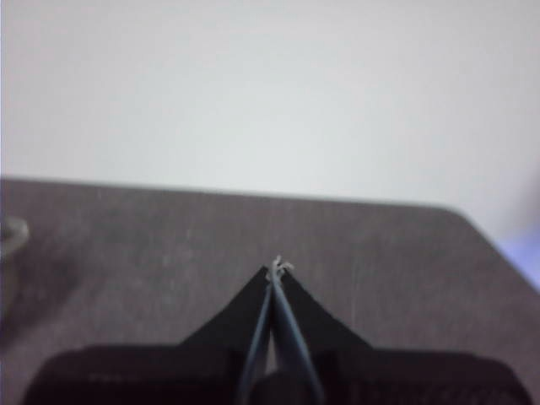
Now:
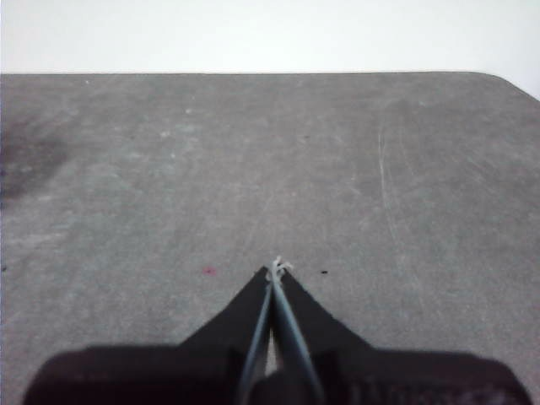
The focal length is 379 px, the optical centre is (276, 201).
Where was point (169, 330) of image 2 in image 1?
out of view
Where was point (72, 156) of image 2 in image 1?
[83, 281]
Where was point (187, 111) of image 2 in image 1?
[188, 235]
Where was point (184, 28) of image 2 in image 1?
[191, 155]
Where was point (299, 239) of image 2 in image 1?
hidden
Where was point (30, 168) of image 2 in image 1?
[45, 292]
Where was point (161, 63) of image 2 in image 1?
[167, 180]
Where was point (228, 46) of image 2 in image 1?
[228, 171]
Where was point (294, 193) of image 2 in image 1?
hidden
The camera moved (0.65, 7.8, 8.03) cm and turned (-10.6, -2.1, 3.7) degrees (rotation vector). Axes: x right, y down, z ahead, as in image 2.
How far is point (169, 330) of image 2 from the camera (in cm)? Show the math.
Match in image 1: out of view, so can't triangulate
Depth ≈ 25.0 cm
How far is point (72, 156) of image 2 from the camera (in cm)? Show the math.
Match in image 1: (83, 281)
Lens distortion: small
Corrected for the turn = (83, 281) rotated by (10.6, 2.1, -3.7) degrees = (108, 220)
Parallax in y = 220 - 156 = 64 px
Pixels from centre = 220 - 201 = 19 px
Depth = (focal length × move down - pixels from centre × move ahead) / parallax = (379 × 7.8 - 19 × 8.03) / 64 = (2956.2 - 152.57) / 64 = 2803.63 / 64 = 43.8 cm
